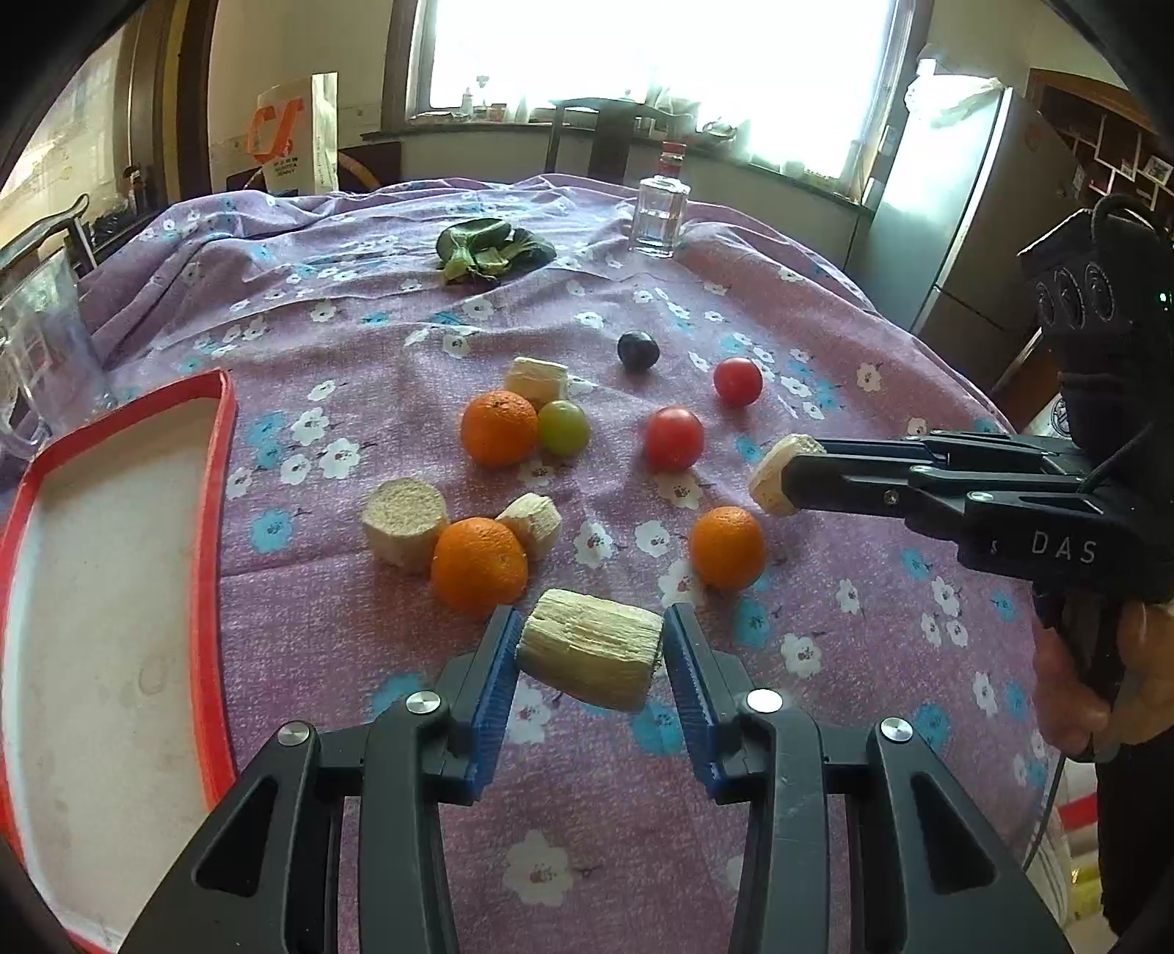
- Jaw opening for the orange at column 478, row 561? Tell me briefly.
- I'd say 3.4 centimetres.
- Could you work out the distance between the orange at column 478, row 561 and the green fruit at column 564, row 432? Tell me briefly.
- Around 9.0 centimetres, point to point.
